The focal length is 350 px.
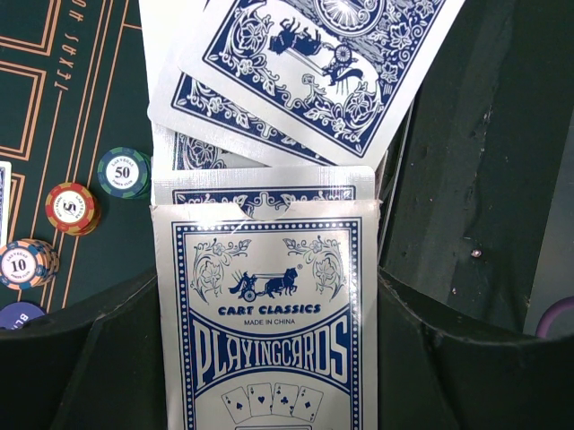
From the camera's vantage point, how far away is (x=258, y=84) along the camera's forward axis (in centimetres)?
10.1

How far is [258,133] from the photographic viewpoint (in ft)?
0.334

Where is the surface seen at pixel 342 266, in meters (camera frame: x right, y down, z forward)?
(0.017, 0.014, 0.103)

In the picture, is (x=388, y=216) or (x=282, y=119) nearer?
(x=282, y=119)

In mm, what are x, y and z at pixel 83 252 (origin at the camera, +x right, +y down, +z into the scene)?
(-175, 29, 304)

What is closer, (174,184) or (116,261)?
(174,184)

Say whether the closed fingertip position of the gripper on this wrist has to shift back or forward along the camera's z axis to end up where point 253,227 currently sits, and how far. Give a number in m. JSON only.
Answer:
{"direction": "back", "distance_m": 0.048}

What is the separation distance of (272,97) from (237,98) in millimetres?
10

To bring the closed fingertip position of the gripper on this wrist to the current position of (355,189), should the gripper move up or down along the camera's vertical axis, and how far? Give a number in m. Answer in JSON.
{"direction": "up", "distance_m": 0.026}

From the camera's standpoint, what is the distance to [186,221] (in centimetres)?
10.2

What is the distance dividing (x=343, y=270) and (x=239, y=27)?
0.076 m

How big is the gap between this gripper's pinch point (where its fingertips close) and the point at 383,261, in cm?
18.4

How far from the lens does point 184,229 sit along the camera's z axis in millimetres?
102

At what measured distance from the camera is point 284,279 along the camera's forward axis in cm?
10.2

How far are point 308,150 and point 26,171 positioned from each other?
305mm

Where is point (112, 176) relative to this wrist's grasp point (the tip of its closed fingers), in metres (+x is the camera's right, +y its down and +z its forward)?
(-0.130, -0.050, 0.126)

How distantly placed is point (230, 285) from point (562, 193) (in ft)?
1.091

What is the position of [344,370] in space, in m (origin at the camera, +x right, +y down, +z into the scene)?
(0.012, 0.031, 0.072)

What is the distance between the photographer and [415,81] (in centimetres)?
10.4

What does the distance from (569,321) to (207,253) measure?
0.353 m

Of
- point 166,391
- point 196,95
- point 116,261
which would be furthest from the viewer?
point 116,261

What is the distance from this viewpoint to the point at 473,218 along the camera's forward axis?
12.00 inches

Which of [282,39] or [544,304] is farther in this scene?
[544,304]

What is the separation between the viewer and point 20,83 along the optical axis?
299mm

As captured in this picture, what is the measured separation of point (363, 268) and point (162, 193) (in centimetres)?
6.2

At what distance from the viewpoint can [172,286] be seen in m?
0.102

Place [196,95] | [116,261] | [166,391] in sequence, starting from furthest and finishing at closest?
[116,261]
[196,95]
[166,391]
